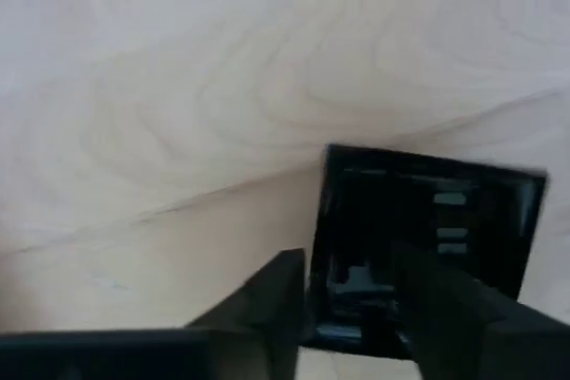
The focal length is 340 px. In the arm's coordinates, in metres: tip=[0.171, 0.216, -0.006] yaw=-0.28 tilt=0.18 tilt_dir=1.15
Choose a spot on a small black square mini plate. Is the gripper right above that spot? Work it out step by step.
Small black square mini plate: pixel (454, 206)
Spot straight below the gripper: (344, 252)
Offset right in the picture ≈ 0.033 m
Offset up in the picture ≈ 0.017 m
Picture right, in the arm's axes = (cos(yaw), sin(yaw)) = (cos(-0.28), sin(-0.28)) = (0.961, -0.276)
Picture up, in the arm's axes = (-sin(yaw), cos(yaw)) = (0.276, 0.961)
Move = offset right × picture right + offset up × picture up = 0.033 × (0.961, -0.276) + 0.017 × (0.276, 0.961) = (0.036, 0.007) m
New position = tip + move = (0.171, 0.216) + (0.036, 0.007) = (0.207, 0.223) m
Distance to move = √(0.036² + 0.007²) = 0.037 m
Lined up (within 0.02 m)? 0.037 ≥ 0.02, so no
